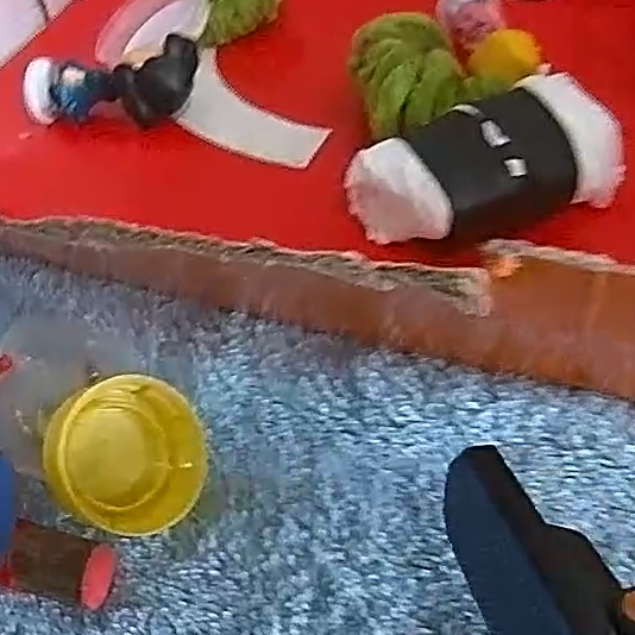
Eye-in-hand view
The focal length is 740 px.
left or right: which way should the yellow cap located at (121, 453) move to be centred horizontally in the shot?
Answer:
Right
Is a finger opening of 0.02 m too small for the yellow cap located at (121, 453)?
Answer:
Yes
